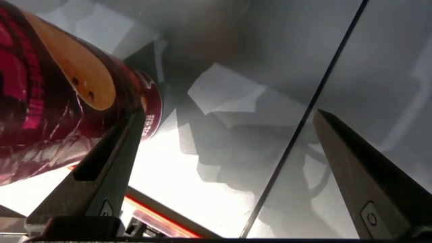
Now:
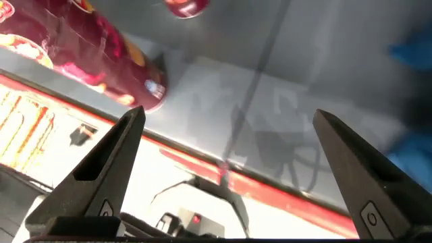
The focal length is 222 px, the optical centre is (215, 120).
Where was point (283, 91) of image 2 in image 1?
hidden
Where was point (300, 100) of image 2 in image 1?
hidden
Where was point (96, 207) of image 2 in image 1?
on the gripper
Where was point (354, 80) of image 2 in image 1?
out of view
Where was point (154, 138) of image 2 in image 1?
hidden
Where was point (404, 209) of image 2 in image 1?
on the gripper
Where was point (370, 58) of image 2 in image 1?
out of view
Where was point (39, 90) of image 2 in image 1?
out of view
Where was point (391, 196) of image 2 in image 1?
on the gripper
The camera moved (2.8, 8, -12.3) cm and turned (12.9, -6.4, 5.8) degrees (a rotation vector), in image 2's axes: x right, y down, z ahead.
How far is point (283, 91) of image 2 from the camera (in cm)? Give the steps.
In image 1: hidden, so can't triangulate
Depth by eye ~ 27.7 cm
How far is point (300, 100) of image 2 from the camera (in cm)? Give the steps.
In image 1: hidden, so can't triangulate
Depth by eye ~ 27.0 cm
